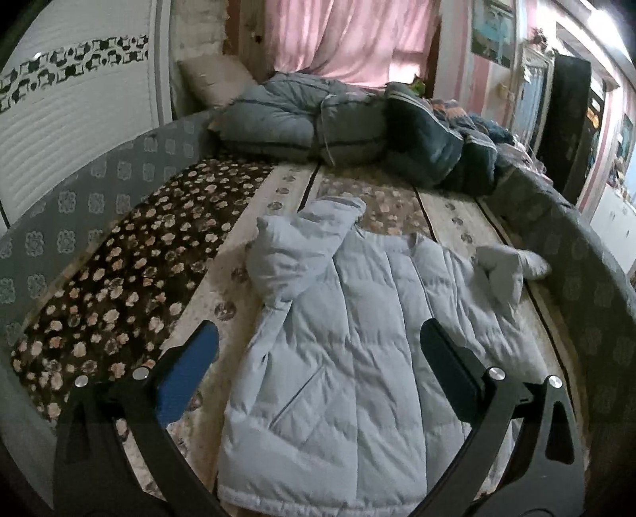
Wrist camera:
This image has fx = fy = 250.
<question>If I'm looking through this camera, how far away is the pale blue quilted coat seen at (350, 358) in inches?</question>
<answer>~14.4 inches</answer>
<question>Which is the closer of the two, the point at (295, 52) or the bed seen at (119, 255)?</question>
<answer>the bed seen at (119, 255)</answer>
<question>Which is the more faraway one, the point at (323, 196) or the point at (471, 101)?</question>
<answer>the point at (471, 101)</answer>
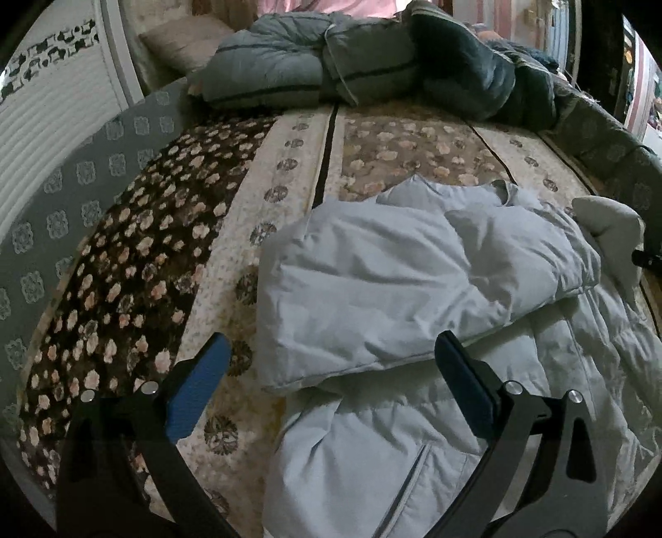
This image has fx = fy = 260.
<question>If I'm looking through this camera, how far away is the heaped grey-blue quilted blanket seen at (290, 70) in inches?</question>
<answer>~26.3 inches</answer>
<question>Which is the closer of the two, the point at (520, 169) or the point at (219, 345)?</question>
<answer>the point at (219, 345)</answer>
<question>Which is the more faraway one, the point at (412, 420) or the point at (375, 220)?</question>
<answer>the point at (375, 220)</answer>
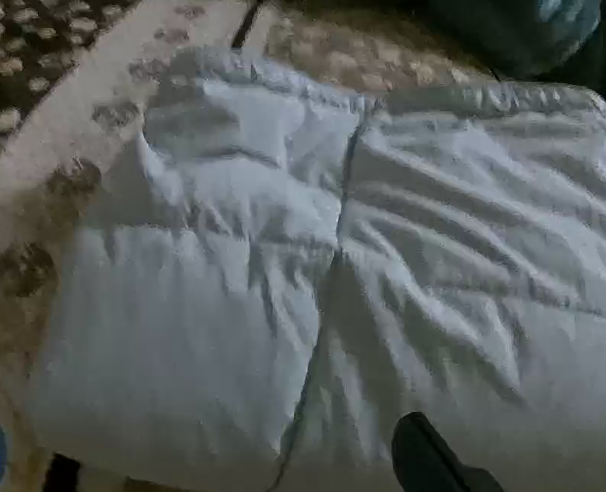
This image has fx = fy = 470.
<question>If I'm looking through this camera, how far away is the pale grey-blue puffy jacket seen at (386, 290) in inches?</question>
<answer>~7.6 inches</answer>
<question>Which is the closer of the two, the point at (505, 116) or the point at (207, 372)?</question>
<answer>the point at (207, 372)</answer>
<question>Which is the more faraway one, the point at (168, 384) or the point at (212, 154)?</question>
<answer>the point at (212, 154)</answer>
